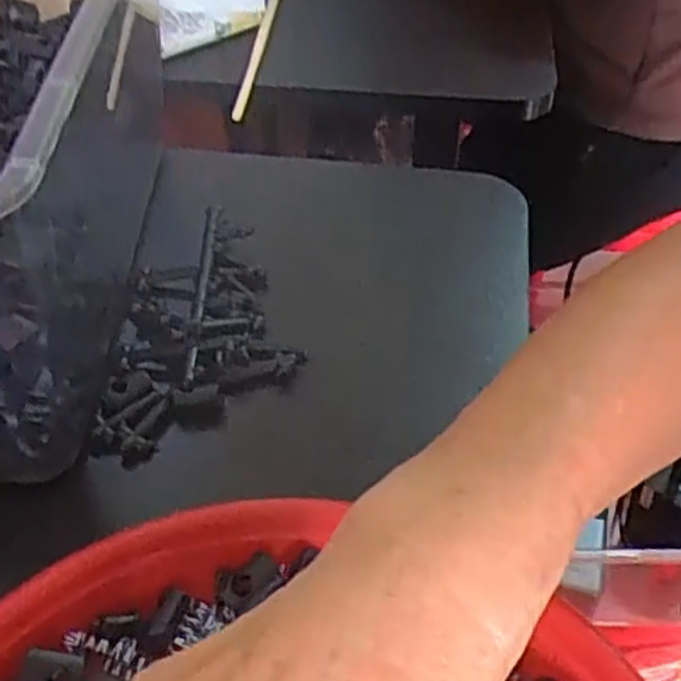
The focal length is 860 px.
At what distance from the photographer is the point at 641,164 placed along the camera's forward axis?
0.901 m

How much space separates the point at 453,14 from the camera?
73.4 centimetres

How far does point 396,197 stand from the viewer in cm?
46.2

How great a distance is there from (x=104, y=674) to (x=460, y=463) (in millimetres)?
140

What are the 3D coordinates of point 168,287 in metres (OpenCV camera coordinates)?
(-0.083, -0.026, 0.417)

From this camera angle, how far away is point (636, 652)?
76.9 centimetres

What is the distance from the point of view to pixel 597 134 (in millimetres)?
867

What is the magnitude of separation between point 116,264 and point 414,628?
28.4 centimetres

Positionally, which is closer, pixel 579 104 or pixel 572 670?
pixel 572 670

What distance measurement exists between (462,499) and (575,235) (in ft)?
2.800

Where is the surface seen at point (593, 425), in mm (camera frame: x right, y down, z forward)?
(67, 23, 226)

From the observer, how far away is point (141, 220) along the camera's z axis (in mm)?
447

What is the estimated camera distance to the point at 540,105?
54.8cm

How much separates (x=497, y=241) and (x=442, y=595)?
285 mm

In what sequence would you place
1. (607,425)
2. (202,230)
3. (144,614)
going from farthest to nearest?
(202,230), (144,614), (607,425)

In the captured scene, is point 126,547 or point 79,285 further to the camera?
point 79,285

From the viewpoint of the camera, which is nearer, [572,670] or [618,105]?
[572,670]

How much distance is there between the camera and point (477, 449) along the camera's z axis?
22.0 centimetres

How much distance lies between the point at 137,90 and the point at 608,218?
2.120 ft

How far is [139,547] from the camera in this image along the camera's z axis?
0.288 meters

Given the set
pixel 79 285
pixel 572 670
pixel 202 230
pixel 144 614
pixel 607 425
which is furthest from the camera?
pixel 202 230

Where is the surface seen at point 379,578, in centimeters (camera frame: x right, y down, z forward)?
(0.9, 5.3, 19.1)

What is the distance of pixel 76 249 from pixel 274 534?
0.611 feet
